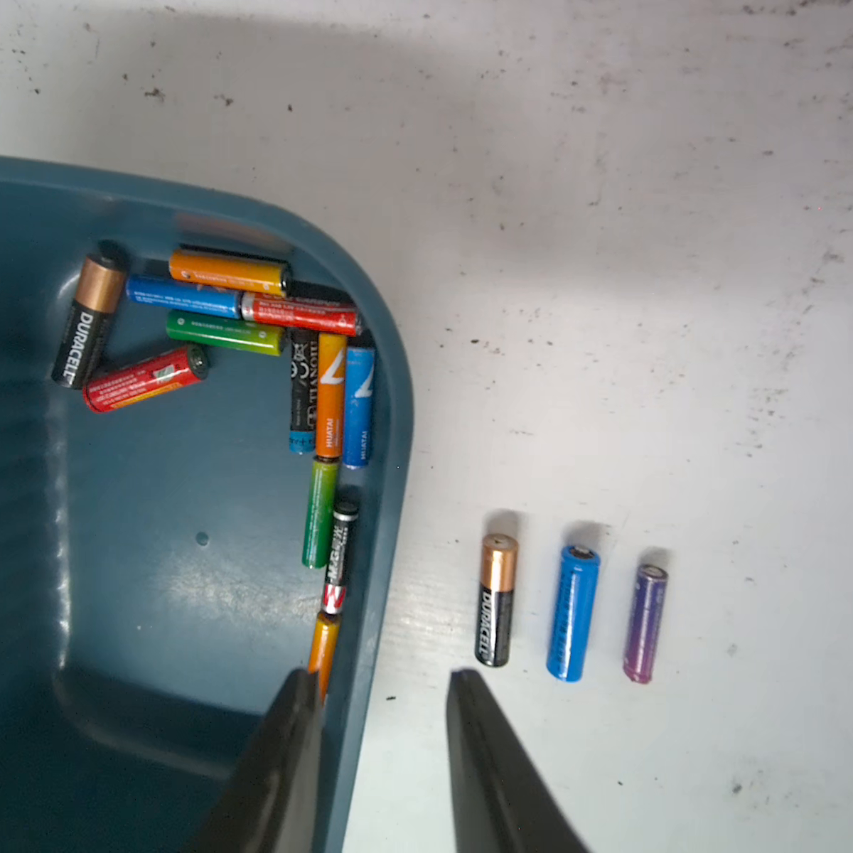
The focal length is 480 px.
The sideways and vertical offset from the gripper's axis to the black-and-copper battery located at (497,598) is 47 mm to the right and 48 mm down.
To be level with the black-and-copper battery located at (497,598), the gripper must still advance 73 mm.
